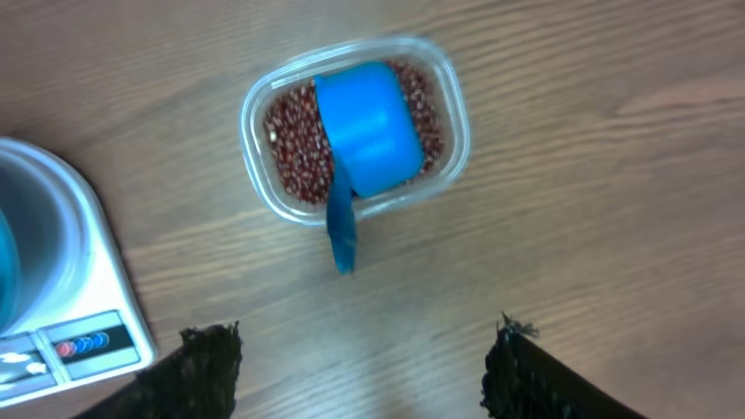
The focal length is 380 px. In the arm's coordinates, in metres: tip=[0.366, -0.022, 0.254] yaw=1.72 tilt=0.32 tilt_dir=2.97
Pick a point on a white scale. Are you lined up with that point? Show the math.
White scale: pixel (76, 341)
Going straight down, the gripper lands at: (342, 210)
Offset right in the picture ≈ -0.231 m
Offset up in the picture ≈ -0.111 m
Picture right, in the arm's axes = (cos(yaw), sin(yaw)) = (cos(1.72), sin(1.72)) = (-0.149, 0.989)
Picture up, in the arm's axes = (-sin(yaw), cos(yaw)) = (-0.989, -0.149)
Move = offset right × picture right + offset up × picture up = -0.231 × (-0.149, 0.989) + (-0.111) × (-0.989, -0.149) = (0.144, -0.212) m
Goal = tip + move = (0.366, -0.022) + (0.144, -0.212) = (0.510, -0.234) m
Length of the move = √(0.144² + (-0.212)²) = 0.256 m
Lined up (within 0.02 m)? 0.256 ≥ 0.02, so no
